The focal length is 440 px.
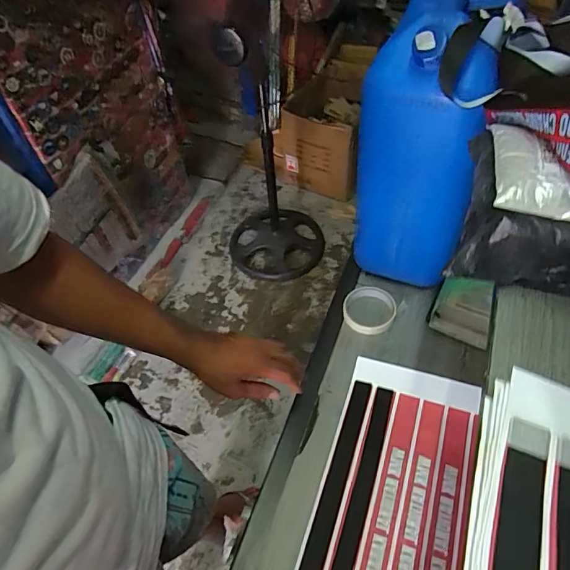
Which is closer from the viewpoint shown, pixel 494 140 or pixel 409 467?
pixel 494 140

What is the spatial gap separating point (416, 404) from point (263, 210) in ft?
5.092

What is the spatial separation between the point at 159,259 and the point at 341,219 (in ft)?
2.761

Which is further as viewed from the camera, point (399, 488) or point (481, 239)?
point (399, 488)

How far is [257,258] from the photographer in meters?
1.892

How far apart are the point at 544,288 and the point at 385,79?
31.3 centimetres

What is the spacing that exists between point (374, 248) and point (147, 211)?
4.462ft

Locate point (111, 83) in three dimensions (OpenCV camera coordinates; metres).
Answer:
(-0.591, -0.686, 1.519)

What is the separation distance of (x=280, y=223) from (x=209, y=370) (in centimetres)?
147.9

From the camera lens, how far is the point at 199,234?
6.700 ft

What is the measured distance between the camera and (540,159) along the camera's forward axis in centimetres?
36.9

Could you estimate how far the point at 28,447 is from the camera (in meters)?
0.289

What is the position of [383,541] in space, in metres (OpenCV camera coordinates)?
(0.122, 0.317, 0.551)

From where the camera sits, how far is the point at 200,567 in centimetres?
122.6

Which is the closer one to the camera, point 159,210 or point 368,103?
point 368,103

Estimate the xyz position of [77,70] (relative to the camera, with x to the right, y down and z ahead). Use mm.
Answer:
(-648, -667, 1386)

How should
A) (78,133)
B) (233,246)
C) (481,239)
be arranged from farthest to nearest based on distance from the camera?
(233,246) → (78,133) → (481,239)

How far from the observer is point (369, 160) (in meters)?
0.673

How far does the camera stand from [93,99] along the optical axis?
4.803 ft

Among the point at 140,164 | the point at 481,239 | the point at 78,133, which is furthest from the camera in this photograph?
the point at 140,164

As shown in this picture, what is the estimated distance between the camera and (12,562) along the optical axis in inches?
10.52

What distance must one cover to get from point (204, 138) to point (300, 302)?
49.71 inches

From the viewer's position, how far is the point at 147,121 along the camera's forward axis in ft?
5.610
